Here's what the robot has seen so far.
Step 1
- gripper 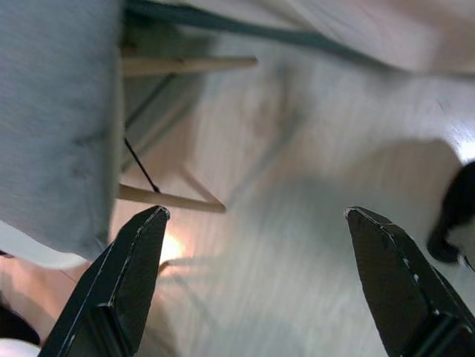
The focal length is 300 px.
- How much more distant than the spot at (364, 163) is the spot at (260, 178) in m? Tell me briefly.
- Roughly 0.101m farther from the camera.
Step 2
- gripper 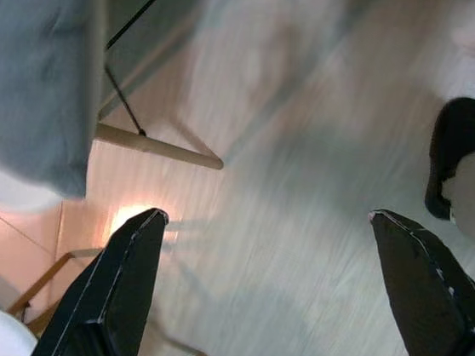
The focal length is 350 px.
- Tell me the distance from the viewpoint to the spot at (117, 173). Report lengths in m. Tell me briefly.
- Estimated at 0.853m.
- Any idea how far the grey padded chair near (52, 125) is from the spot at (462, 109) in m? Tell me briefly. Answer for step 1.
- My estimate is 0.644m.
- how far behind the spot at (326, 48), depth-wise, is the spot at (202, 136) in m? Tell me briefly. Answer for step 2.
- About 0.143m further away.
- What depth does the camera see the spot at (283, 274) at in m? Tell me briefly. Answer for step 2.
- The camera is 0.733m from the spot at (283, 274).
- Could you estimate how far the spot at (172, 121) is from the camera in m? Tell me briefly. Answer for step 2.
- Maybe 0.789m.
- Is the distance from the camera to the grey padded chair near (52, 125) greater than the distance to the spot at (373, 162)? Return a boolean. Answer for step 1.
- false
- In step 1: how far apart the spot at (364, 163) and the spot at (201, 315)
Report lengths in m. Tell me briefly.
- Just about 0.594m.
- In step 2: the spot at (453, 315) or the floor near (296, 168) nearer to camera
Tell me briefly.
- It looks like the spot at (453, 315) is nearer.
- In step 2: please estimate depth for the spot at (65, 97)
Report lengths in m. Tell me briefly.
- About 0.244m from the camera.
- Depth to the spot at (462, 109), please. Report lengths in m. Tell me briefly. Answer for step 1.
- About 0.552m.
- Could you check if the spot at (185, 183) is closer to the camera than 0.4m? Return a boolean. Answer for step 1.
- false
